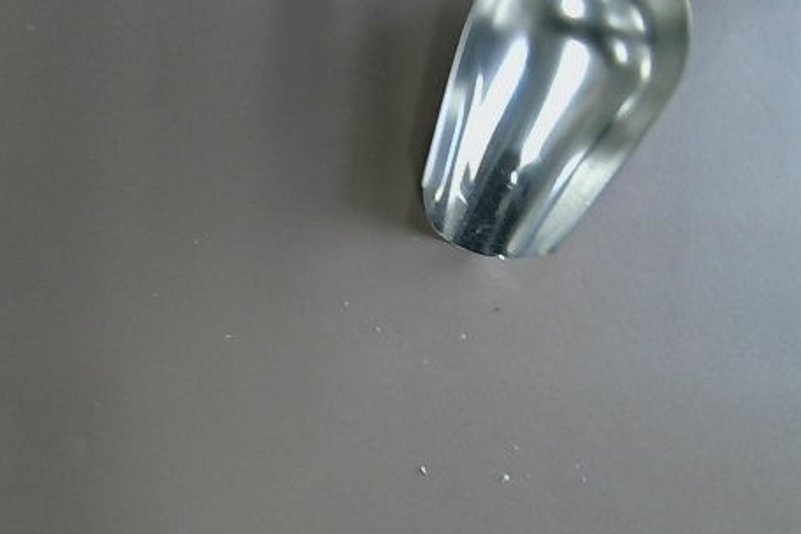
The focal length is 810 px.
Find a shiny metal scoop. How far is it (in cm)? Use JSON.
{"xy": [571, 53], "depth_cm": 36.0}
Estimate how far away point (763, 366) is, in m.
0.396
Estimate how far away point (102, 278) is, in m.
0.347
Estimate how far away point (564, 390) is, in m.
0.379
